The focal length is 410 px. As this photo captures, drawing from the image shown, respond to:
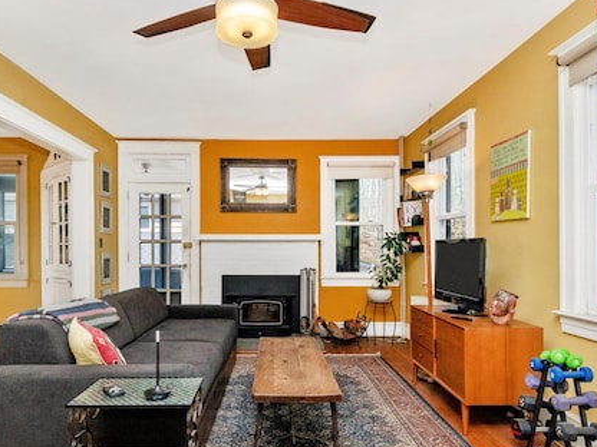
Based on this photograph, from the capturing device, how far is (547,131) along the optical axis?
2779 mm

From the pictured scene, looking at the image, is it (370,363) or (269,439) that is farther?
(370,363)

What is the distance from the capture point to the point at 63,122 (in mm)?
3880

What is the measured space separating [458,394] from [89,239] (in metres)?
3.82

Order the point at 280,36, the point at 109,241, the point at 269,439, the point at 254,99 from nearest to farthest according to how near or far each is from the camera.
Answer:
1. the point at 269,439
2. the point at 280,36
3. the point at 254,99
4. the point at 109,241

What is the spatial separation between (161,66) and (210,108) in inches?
40.0

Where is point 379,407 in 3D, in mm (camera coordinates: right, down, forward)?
(570, 1327, 2939)

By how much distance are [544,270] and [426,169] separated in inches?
80.2

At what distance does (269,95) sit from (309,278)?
2.35 m

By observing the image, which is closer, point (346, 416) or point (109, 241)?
point (346, 416)

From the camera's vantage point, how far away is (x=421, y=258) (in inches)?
191

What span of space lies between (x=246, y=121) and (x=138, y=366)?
339 cm

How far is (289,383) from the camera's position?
2.18 meters

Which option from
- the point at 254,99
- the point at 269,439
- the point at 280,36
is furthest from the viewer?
the point at 254,99

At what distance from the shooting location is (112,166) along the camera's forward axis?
16.8ft

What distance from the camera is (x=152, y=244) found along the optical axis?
17.4 feet

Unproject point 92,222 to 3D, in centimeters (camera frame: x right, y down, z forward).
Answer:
(-228, 0, 440)

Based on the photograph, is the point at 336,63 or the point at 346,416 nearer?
the point at 346,416

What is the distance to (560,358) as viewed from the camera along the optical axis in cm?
217

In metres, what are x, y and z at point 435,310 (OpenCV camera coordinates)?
(1.08, 0.70, 3.35)

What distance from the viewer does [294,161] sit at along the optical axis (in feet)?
17.9

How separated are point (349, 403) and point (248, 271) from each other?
259 centimetres

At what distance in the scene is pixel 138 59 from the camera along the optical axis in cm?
311
